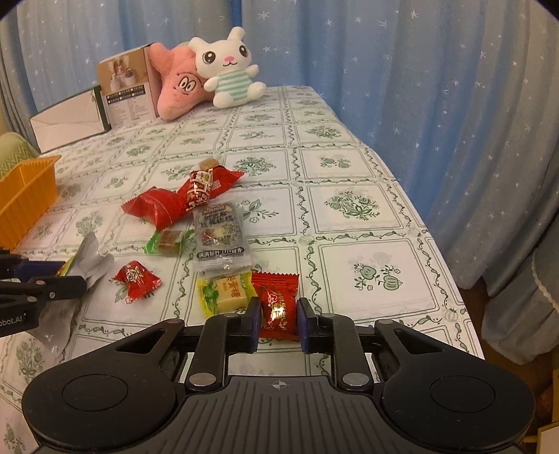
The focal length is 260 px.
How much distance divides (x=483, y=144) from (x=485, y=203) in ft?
0.75

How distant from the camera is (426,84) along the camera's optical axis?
55.4cm

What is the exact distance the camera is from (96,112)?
456mm

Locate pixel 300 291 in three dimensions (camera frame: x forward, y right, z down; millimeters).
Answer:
(188, 16, 36)

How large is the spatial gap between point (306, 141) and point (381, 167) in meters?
0.11

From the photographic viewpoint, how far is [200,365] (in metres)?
0.06

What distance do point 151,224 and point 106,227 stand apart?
0.06 m

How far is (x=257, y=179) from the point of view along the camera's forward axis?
0.30 metres

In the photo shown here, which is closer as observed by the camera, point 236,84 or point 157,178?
point 157,178

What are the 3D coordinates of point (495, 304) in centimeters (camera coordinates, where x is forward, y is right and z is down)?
(83.1, 96.0, 27.5)

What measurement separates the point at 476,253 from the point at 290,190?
3.339 feet

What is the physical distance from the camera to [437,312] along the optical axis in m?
0.17

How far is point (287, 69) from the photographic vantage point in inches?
23.84

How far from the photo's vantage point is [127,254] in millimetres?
221

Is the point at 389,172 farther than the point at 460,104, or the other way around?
the point at 460,104

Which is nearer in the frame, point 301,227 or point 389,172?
point 301,227

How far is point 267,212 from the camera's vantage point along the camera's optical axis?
0.828 ft

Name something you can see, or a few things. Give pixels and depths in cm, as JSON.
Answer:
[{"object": "yellow candy", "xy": [225, 291], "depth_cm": 17.7}, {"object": "small red candy packet", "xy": [277, 304], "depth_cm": 14.1}, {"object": "green-wrapped candy", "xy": [169, 240], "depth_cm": 21.3}, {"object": "grey packet", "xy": [220, 237], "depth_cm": 20.2}]
